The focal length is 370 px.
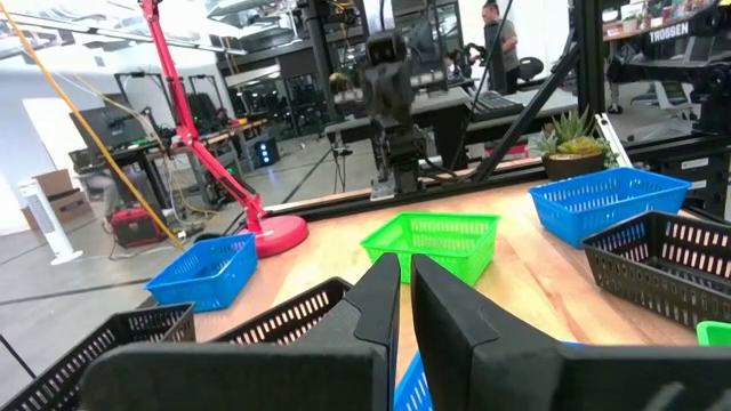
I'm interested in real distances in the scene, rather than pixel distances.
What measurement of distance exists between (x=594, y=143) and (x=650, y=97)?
4.14 meters

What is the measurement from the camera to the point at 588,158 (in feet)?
2.05

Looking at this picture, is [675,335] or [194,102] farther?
[194,102]

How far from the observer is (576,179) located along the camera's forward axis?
0.54m

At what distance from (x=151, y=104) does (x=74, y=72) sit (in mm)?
759

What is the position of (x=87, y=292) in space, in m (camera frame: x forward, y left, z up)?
(2.859, 2.197, -0.654)

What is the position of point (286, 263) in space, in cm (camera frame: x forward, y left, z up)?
(61.7, 13.7, -9.0)

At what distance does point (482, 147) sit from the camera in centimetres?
112.0

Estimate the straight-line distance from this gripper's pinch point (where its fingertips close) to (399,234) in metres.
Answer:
0.44

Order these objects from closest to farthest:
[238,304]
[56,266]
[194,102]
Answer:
[238,304], [56,266], [194,102]

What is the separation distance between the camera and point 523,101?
44.03 inches

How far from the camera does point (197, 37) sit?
4.31m

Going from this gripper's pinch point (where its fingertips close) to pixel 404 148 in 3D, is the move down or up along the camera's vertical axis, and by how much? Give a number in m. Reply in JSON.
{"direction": "up", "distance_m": 0.137}

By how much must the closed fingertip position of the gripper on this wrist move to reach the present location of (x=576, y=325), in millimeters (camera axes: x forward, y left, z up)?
(228, -180, -88)

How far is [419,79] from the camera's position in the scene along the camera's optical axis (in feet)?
1.84

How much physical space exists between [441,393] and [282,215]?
786 mm

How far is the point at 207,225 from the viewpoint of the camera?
3910 mm

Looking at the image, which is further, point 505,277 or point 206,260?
point 206,260

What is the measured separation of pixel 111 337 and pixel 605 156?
778 millimetres

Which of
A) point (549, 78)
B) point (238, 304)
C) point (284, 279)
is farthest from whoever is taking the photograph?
point (549, 78)

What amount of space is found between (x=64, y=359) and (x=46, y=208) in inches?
169.49

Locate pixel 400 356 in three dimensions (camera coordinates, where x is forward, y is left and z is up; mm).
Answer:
(351, -30, -141)

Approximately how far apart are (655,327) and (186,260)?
23.89 inches

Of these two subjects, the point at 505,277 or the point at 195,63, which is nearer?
the point at 505,277

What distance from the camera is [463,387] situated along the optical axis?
6.2 centimetres

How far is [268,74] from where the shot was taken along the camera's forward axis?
4.64 m

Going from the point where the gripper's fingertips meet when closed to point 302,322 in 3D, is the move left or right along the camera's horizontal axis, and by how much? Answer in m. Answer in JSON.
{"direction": "left", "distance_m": 0.081}
